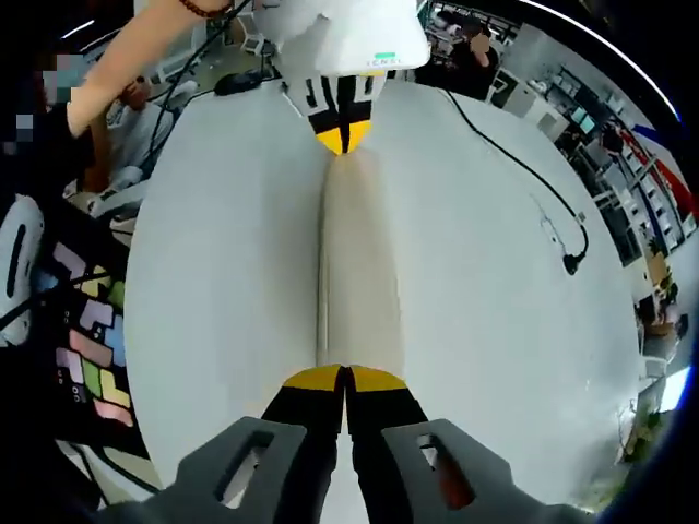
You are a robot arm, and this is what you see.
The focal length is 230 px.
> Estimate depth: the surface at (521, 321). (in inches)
7.8 inches
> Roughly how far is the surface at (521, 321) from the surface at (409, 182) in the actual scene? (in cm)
20.9 centimetres
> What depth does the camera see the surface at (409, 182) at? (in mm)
255 millimetres
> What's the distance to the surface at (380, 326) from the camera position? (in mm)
169 millimetres
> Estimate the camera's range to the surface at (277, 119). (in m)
0.285 metres
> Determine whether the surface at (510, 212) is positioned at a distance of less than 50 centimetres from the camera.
yes
